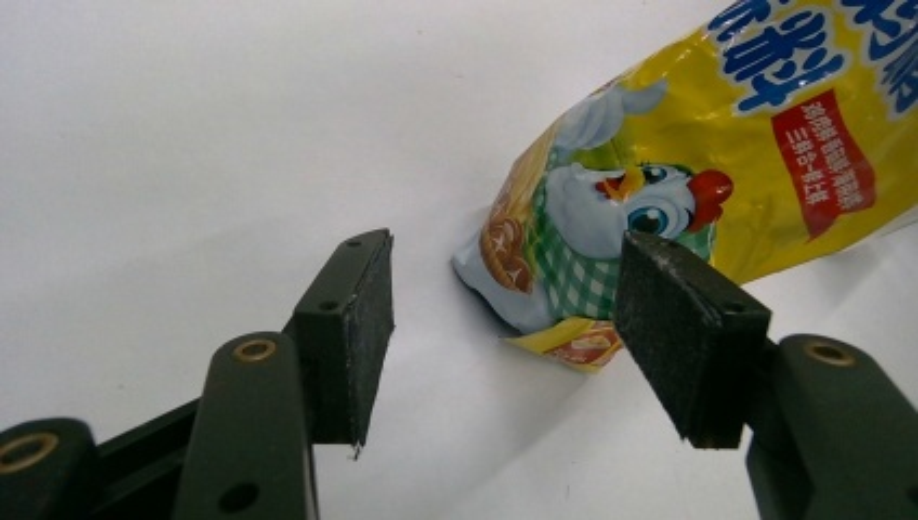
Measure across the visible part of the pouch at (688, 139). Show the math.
Physical size ~ 7.0 cm
Edges: (644, 60), (764, 276)
Size in pixels = sqrt((764 - 644)**2 + (276 - 60)**2) = 247 px
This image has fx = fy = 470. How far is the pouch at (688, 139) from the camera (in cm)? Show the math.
Distance from the camera = focal length * physical size / size in pixels = 470 * 7.0 / 247 = 13.3 cm
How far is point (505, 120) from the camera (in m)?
0.241
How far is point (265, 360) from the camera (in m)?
0.068
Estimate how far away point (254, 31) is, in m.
0.206
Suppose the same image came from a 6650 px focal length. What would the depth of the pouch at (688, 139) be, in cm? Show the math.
Distance from the camera = focal length * physical size / size in pixels = 6650 * 7.0 / 247 = 188.5 cm
